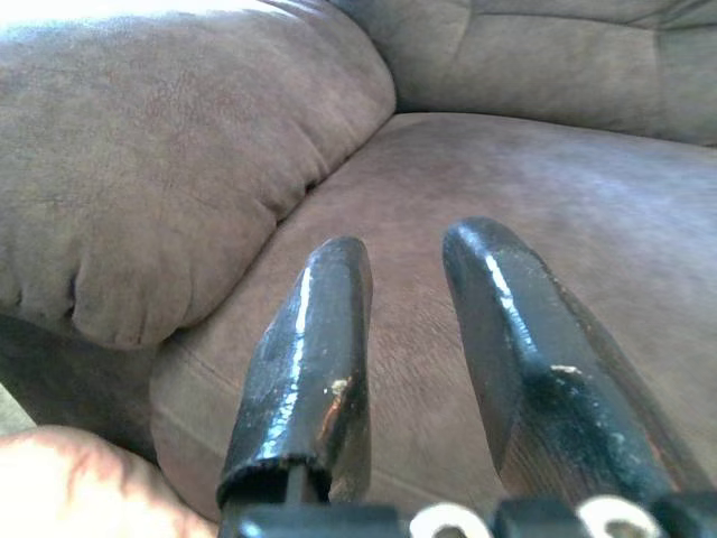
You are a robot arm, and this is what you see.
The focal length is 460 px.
Question: Which is further into the scene, the surface at x=322, y=149 or the surface at x=20, y=49?
Answer: That's the surface at x=322, y=149.

Question: Is the surface at x=215, y=202 out past 40 cm from the camera? Answer yes or no.
Answer: no

Question: Is the surface at x=53, y=204 located more distant from the camera compared to the surface at x=160, y=337? Answer yes or no.
Answer: no

Question: is the surface at x=611, y=313 further away than 64 cm from cam
Answer yes or no.
Answer: no

Question: Quick one: depth of the surface at x=449, y=40?
Answer: It's roughly 58.1 cm from the lens.

Question: What's the distance between the surface at x=449, y=40 and the surface at x=215, y=202?
Answer: I'd say 44.3 cm.

Question: What is the true 3D distance from the surface at x=20, y=49 to the surface at x=53, y=204?
Answer: ~10.9 cm

Question: distance the surface at x=160, y=337 and the surface at x=322, y=149
Answer: It comes to 22.5 cm.

